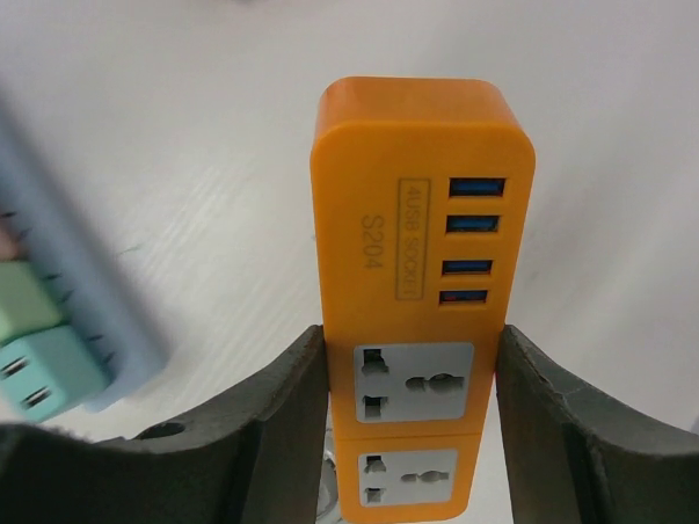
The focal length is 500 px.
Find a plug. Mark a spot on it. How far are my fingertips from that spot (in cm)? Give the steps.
Where the fingertips would meet: pixel (414, 334), depth: about 15.0 cm
Plug: pixel (44, 371), depth: about 24.1 cm
Forward = object depth - fingertip depth = 24.1 - 15.0 = 9.1 cm
Right of the fingertips: about -18.0 cm
Down from the fingertips: about 2.9 cm
Total distance = sqrt(forward^2 + right^2 + down^2) = sqrt(9.1^2 + (-18.0)^2 + 2.9^2) = 20.4 cm
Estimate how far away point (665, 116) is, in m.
0.33
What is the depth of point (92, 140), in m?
0.31
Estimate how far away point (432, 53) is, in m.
0.32
